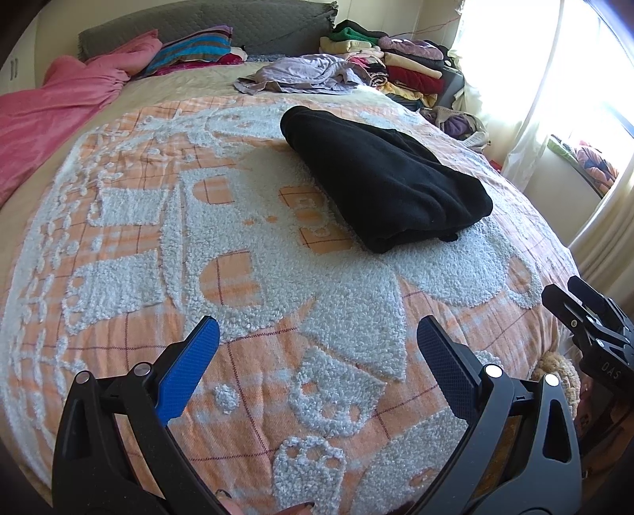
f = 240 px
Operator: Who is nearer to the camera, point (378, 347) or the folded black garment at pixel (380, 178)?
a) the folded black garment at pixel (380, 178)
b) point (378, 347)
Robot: b)
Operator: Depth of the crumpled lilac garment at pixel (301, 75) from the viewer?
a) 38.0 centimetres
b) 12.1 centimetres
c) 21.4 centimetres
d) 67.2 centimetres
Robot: d)
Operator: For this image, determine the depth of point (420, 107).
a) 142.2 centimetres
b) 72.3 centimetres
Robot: a)
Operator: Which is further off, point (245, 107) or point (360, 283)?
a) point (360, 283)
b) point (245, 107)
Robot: b)
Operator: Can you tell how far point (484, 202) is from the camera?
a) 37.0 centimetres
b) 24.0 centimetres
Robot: b)
